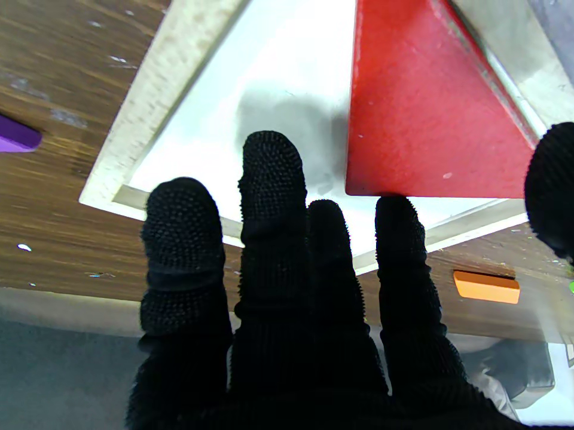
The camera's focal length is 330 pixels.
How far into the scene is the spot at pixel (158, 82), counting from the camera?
I'd say 8.8 cm.
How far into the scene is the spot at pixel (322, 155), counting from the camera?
I'd say 11.5 cm.
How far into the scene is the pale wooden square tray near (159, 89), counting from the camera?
I'd say 9.0 cm.
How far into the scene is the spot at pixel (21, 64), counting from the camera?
I'd say 9.8 cm.
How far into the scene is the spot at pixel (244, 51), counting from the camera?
I'd say 7.9 cm.
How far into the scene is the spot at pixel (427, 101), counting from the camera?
I'd say 8.5 cm.
